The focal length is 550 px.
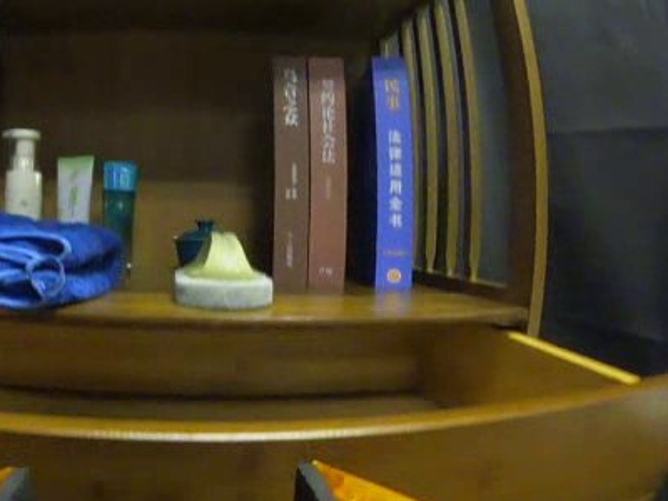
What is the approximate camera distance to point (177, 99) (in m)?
0.69

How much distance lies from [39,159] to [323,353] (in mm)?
472

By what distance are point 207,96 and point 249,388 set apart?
0.44 meters

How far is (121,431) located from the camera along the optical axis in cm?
16.3

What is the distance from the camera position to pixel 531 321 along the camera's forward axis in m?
0.42

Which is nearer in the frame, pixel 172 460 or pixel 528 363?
pixel 172 460

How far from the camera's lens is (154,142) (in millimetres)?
680

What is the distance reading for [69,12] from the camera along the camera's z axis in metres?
0.57

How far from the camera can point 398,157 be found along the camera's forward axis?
565 millimetres

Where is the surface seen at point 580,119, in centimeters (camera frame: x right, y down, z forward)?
(47.9, -26.8, 92.9)

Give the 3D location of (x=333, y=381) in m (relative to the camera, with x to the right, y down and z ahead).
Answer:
(0.004, 0.145, 0.521)

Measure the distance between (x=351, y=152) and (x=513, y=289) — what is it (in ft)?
0.96

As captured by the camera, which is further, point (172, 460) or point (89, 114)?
point (89, 114)

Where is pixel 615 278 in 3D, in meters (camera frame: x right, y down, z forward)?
(0.503, 0.053, 0.869)

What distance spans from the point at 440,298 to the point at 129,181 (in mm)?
360

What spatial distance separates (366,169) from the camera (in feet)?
1.96

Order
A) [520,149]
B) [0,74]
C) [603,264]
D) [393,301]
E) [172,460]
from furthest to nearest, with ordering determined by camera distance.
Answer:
[603,264] > [0,74] > [393,301] > [520,149] > [172,460]

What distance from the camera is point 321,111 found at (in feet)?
1.85

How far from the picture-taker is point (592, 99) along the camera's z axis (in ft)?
2.97

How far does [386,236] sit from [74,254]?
1.045ft

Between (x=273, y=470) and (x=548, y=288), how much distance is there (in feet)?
3.02

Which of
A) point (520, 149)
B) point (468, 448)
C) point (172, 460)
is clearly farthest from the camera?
point (520, 149)

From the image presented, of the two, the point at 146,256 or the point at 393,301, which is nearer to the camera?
the point at 393,301
